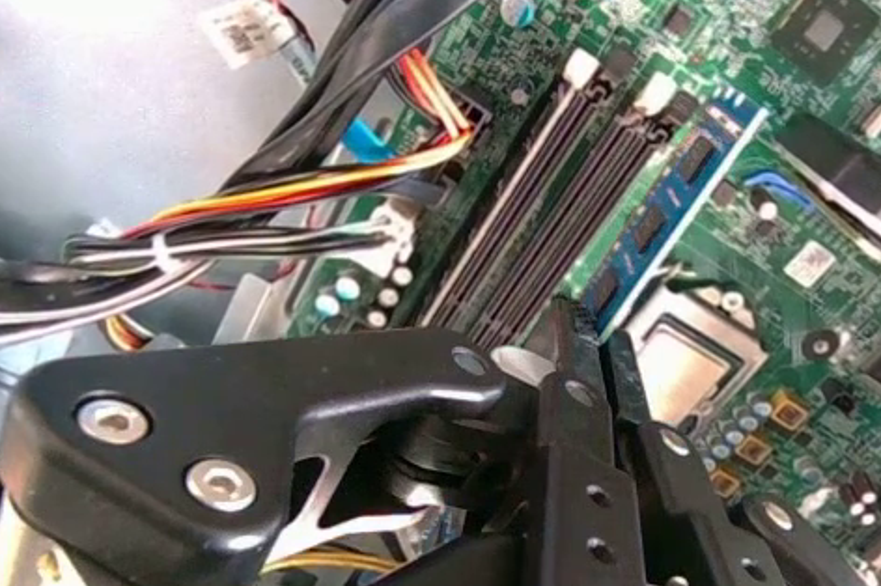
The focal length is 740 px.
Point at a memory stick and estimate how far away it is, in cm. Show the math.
Location: (674, 202)
Edge pixels: (595, 316), (746, 99)
Size in pixels = √((746 − 595)² + (316 − 99)²) = 264 px
Real size ≈ 5.6 cm
Distance = focal length × real size ÷ size in pixels = 740 × 5.6 ÷ 264 = 15.7 cm
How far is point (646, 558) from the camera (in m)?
0.111
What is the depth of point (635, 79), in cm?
19.4
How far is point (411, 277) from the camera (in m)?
0.235
